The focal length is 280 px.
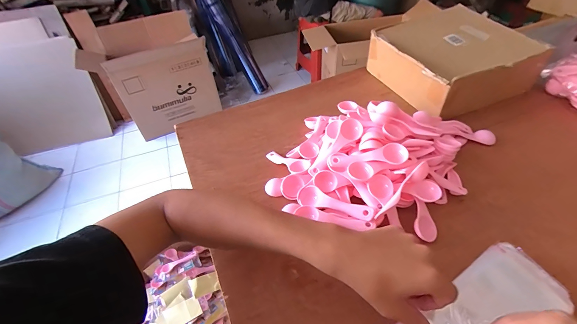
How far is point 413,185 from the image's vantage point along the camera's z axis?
41.6 cm

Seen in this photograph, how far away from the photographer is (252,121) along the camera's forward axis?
62.9 cm

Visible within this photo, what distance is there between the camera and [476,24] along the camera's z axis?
0.68m

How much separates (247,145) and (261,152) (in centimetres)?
4.0

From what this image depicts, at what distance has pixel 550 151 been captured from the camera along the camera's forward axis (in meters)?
0.52

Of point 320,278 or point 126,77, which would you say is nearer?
point 320,278

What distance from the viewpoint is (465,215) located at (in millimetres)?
433

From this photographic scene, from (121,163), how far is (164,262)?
1.66m

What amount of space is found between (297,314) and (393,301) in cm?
12.6

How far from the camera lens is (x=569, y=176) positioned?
0.47m

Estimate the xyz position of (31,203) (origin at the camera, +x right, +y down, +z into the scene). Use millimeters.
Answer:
(-1870, 301, 2048)

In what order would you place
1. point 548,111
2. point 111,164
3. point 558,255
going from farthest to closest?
point 111,164 > point 548,111 > point 558,255

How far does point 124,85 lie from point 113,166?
2.374 feet

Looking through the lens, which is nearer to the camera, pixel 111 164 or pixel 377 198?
pixel 377 198

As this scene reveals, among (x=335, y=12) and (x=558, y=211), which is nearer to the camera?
(x=558, y=211)

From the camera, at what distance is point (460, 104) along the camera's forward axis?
22.71 inches

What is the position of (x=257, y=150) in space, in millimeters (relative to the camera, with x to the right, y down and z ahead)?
(-63, -23, 567)

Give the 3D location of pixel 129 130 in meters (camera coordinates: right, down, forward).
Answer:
(-1.438, -0.282, 2.544)

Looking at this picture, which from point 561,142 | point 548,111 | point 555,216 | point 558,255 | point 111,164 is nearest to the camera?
point 558,255

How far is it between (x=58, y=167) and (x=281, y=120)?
248.4 cm

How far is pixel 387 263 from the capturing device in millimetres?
281

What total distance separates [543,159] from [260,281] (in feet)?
1.77

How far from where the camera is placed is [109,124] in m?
2.51
